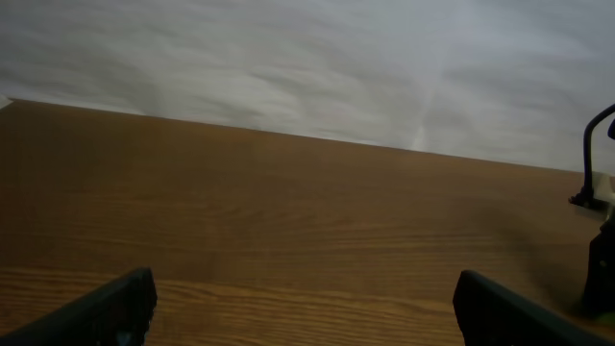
**Question:** Could you check if the white backdrop @ (307, 66) is closer to the camera than 1 m? Answer yes or no.
**Answer:** yes

**Question:** Pick the farther one: the spot at pixel (491, 290) or the spot at pixel (18, 195).
**Answer:** the spot at pixel (18, 195)

**Question:** How much extra distance from the camera does the spot at pixel (603, 132) have compared with the spot at pixel (250, 166)? Roughly is fine.
**Answer:** 0.14 m

**Question:** How far from the camera would you say the spot at pixel (431, 84) is? Roughly is fine.
**Answer:** 0.60 m

**Question:** Please tell me the depth of the spot at pixel (539, 168) as seen from the camera. Roughly is fine.
**Answer:** 0.68 m

